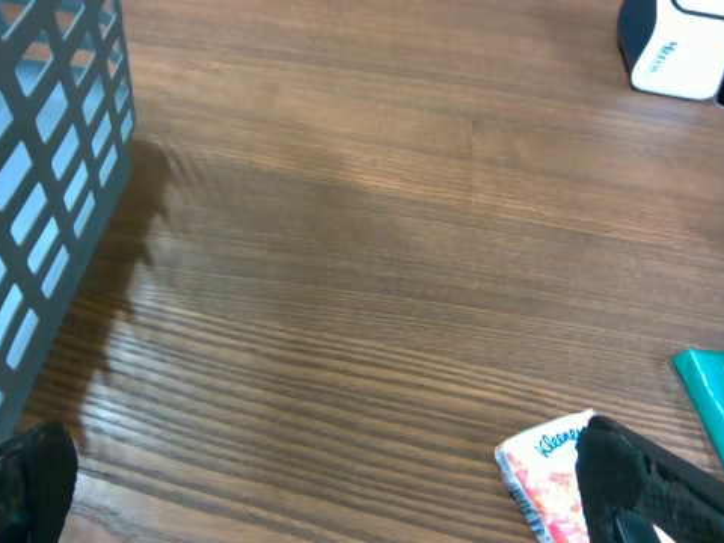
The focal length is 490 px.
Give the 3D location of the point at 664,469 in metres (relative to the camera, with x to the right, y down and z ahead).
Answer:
(0.046, 0.030, 0.077)

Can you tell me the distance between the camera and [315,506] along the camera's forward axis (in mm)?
237

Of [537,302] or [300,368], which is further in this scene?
[537,302]

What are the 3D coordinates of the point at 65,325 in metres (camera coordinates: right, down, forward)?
(-0.167, 0.030, 0.263)

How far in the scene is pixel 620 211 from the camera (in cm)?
38.3

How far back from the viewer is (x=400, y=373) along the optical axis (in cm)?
28.2

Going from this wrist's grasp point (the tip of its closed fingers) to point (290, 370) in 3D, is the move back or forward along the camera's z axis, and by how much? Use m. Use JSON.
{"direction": "forward", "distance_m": 0.177}

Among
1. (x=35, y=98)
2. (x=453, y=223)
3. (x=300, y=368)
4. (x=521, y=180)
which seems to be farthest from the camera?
(x=521, y=180)

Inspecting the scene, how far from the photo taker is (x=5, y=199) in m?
0.18

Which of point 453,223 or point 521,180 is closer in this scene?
point 453,223

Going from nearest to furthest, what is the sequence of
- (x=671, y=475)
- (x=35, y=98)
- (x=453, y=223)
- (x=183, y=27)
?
(x=671, y=475)
(x=35, y=98)
(x=453, y=223)
(x=183, y=27)

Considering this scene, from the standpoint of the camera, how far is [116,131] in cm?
26.9

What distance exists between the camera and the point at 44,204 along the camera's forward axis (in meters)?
0.20

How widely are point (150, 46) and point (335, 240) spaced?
0.25 metres

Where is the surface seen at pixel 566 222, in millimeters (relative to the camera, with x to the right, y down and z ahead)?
(148, -36, 367)

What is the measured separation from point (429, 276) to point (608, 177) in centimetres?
19.0

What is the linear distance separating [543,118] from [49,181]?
0.38m

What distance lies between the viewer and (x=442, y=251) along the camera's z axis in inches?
13.20

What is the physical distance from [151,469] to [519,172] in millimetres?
325

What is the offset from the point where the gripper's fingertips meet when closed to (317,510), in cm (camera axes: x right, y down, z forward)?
(-1.5, 8.2, 14.1)

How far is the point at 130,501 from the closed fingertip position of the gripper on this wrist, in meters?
0.18

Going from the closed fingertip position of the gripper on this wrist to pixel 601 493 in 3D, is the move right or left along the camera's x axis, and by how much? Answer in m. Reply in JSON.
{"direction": "right", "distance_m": 0.049}

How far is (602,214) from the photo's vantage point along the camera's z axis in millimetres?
378

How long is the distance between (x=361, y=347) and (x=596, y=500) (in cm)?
20.2

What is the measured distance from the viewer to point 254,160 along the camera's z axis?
1.161 ft

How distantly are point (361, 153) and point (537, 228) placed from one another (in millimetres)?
141

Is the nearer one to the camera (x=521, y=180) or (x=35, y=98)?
(x=35, y=98)
